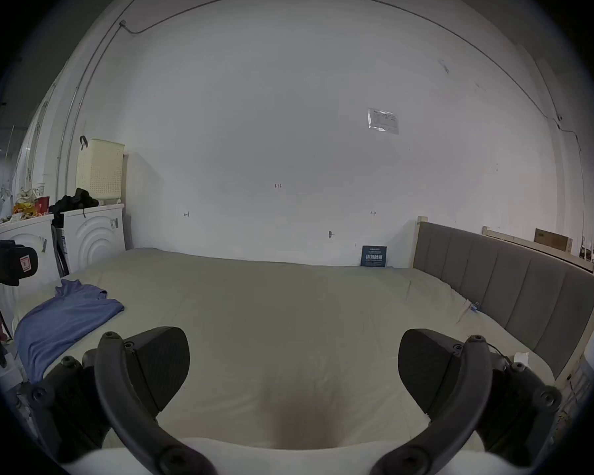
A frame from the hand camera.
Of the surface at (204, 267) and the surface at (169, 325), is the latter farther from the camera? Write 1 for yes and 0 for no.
0
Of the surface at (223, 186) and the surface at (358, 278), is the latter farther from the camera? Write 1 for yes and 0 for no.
0
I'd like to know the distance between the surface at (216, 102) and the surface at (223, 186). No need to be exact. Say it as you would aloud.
sixty-three centimetres
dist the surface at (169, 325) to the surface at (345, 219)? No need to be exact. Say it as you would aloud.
one hundred five centimetres
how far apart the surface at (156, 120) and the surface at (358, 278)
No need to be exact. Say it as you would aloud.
one hundred eighty-one centimetres
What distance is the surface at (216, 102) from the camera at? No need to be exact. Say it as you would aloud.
one hundred centimetres
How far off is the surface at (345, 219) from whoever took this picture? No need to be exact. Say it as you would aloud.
one hundred fourteen centimetres
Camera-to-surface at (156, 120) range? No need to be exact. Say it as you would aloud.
one hundred two centimetres
